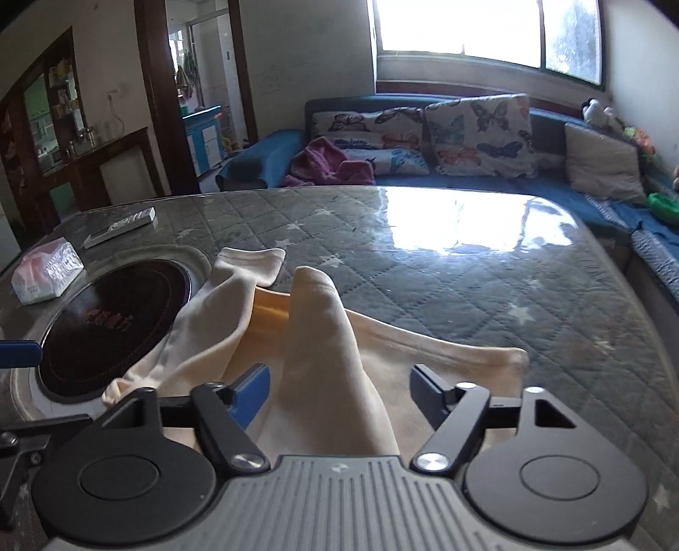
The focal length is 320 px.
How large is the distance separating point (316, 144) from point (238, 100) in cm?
306.9

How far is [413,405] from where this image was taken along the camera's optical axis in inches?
7.50

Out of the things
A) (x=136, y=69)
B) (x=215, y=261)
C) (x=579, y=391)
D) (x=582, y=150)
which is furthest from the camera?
(x=136, y=69)

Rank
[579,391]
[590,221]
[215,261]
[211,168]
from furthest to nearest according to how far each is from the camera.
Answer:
[211,168]
[590,221]
[215,261]
[579,391]

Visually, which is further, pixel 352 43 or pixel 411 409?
pixel 352 43

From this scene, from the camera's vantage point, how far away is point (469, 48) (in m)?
1.791

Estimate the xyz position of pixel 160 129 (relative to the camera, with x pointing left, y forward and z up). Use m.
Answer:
(1.370, 1.887, 1.244)

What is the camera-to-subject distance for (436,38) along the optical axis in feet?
5.893

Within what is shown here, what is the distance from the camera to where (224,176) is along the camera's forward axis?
3.845 ft

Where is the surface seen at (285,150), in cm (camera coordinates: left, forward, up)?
(25.6, 138.1, 67.9)

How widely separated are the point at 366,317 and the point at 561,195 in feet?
5.158

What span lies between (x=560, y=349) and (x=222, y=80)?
440.3cm

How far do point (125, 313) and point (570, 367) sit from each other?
446 millimetres

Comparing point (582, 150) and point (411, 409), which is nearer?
point (411, 409)

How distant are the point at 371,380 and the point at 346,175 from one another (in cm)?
124.6

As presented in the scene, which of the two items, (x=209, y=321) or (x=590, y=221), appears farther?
(x=590, y=221)

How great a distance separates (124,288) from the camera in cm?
34.1

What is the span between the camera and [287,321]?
230mm

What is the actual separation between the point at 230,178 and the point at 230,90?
10.436ft

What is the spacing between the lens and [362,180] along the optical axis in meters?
1.297

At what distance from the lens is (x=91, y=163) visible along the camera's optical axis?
4.926 feet

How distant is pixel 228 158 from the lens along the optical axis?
131.93 inches

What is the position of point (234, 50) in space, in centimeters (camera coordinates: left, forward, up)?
(66.3, 147.7, 153.5)
